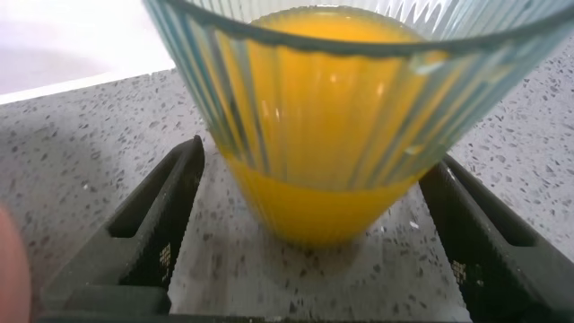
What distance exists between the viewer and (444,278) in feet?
0.392

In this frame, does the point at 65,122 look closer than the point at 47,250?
No

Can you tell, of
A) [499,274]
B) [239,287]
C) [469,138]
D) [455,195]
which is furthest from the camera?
[469,138]

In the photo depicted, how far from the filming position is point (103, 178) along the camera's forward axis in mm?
145

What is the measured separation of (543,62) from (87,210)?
11.00 inches

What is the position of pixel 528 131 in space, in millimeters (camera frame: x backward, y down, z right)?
(-158, -18, 134)

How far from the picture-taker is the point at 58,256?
4.95 inches

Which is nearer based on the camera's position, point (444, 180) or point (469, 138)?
point (444, 180)

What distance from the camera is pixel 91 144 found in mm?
156

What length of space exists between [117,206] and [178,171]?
0.202ft

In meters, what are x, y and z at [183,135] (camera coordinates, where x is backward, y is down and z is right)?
(-0.158, -0.016, -0.055)

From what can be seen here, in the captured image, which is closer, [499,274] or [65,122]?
[499,274]

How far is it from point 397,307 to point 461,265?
36 mm

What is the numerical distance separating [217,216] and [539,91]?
0.655ft

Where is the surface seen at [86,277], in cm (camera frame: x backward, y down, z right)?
(-6.4, 2.5, -4.4)

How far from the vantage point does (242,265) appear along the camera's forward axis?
0.403 ft

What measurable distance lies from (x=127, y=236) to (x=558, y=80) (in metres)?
0.244

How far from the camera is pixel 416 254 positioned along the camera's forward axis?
4.92 inches

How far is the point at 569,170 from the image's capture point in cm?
14.5

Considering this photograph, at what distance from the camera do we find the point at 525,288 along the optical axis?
0.215 feet

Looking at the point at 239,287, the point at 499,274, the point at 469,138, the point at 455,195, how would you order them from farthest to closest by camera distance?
the point at 469,138, the point at 239,287, the point at 455,195, the point at 499,274

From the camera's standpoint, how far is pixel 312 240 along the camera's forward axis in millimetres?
121
